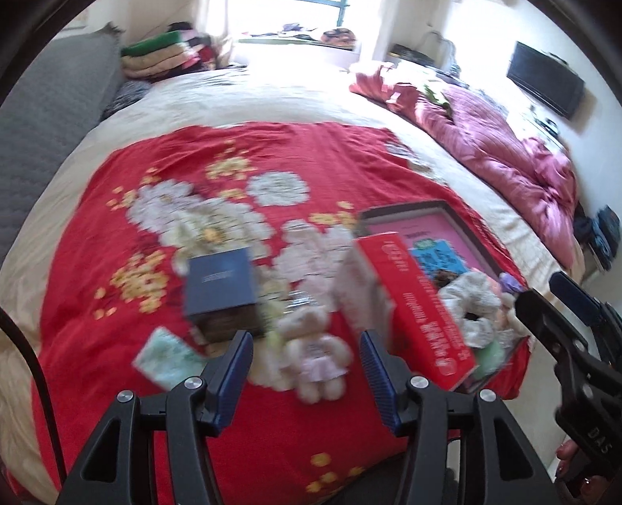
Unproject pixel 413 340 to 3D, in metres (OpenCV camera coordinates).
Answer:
(0.089, 0.075, 0.187)

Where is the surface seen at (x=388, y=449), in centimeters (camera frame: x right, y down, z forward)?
(8.7, 21.5, 19.4)

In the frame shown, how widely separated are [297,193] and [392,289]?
0.264 metres

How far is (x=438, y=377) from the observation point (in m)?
0.167

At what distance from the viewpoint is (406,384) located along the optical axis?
7.2cm

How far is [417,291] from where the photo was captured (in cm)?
22.0

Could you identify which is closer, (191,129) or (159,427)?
(159,427)

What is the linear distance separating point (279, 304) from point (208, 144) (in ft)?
1.327

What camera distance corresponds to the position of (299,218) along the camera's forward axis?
374 mm

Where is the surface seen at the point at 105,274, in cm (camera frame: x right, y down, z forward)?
(-29.5, 2.3, 25.6)

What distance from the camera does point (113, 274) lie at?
0.260 metres

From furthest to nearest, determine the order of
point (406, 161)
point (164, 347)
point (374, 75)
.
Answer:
point (374, 75) > point (406, 161) > point (164, 347)

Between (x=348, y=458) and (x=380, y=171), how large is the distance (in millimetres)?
510

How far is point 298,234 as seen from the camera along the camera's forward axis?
0.347m

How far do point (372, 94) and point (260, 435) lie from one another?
1.231 metres

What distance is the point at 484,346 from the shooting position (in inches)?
8.70

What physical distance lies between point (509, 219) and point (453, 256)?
14.49 inches

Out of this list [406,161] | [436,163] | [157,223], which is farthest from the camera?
[436,163]

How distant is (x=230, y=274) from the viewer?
9.15 inches

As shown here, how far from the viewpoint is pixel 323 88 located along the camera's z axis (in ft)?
3.263

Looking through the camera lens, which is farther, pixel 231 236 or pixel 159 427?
pixel 231 236

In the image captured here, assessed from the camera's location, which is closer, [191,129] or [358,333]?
[358,333]

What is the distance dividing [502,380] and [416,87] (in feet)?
3.648
